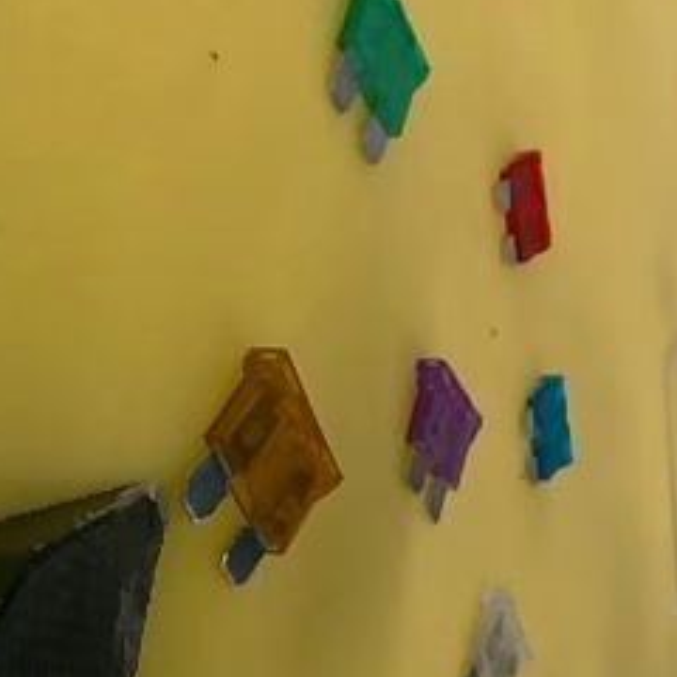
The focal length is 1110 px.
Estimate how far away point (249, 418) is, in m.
0.119
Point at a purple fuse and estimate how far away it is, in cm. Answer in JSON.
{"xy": [444, 421], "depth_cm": 16.9}
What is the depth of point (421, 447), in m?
0.165
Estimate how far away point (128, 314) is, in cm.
10.2
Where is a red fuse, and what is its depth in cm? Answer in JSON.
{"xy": [520, 181], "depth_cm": 20.8}
